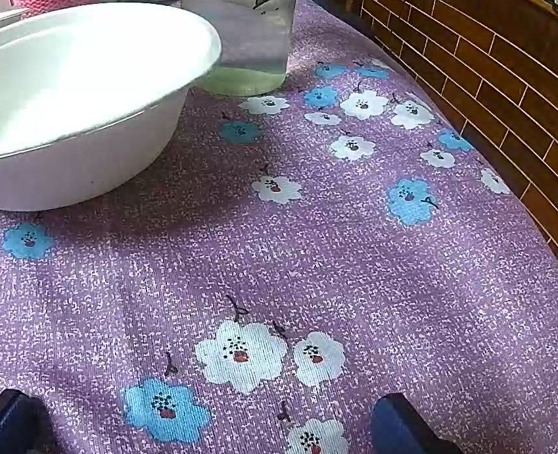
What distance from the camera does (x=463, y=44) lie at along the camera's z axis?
0.708m

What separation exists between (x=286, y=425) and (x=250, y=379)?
0.056 ft

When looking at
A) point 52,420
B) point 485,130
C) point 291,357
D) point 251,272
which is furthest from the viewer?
point 485,130

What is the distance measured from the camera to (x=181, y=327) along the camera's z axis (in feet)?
0.387

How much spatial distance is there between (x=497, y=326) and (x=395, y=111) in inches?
4.86

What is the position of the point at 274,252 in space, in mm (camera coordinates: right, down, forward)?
(-2, 9, 145)

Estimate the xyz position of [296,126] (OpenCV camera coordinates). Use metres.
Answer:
(0.010, -0.051, 0.202)

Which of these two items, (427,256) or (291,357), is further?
(427,256)

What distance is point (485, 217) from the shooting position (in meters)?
0.159

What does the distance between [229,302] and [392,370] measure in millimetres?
56

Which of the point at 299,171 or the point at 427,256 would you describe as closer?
the point at 427,256

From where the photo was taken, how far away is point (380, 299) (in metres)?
0.135

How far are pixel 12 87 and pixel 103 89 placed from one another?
0.170ft

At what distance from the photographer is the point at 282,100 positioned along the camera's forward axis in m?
0.222

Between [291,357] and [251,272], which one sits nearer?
[291,357]

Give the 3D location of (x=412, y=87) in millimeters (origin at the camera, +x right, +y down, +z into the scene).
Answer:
(85, -88, 234)

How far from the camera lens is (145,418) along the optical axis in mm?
96

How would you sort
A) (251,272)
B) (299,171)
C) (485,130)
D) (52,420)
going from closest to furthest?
(52,420) → (251,272) → (299,171) → (485,130)

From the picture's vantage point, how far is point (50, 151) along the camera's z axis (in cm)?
10.2

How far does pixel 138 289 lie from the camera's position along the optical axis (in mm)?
125

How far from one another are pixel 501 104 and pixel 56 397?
796 mm

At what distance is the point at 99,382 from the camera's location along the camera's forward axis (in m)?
0.102

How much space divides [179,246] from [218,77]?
11.7 centimetres
